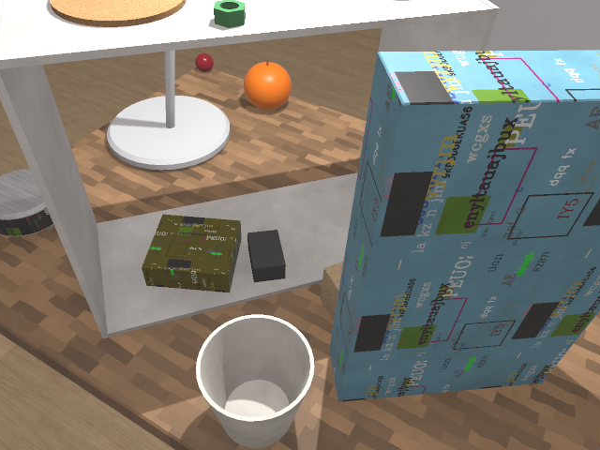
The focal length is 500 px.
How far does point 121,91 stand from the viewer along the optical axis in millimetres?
2424

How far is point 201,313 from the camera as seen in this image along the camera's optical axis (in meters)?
0.50

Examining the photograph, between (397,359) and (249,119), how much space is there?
46.6 cm

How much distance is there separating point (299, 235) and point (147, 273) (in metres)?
0.17

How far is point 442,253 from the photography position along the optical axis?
306 mm

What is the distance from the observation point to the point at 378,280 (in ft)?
1.04

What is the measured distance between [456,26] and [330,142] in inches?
12.63

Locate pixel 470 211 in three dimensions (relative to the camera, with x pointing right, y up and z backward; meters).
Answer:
(0.097, 0.008, -0.282)

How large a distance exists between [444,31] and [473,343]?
0.858 ft

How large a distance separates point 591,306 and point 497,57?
0.22 m

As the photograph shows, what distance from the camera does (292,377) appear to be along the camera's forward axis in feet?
1.36

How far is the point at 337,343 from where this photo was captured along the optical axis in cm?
42.5

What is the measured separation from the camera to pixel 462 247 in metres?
0.30

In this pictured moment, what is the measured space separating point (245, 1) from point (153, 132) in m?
0.37

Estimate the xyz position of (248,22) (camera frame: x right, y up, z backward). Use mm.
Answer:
(-34, 133, -327)

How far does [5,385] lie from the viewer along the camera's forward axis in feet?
4.40

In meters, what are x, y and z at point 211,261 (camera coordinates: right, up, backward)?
(-0.089, -0.036, -0.500)

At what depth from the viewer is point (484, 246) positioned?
1.003 ft

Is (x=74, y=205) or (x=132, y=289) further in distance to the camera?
(x=132, y=289)
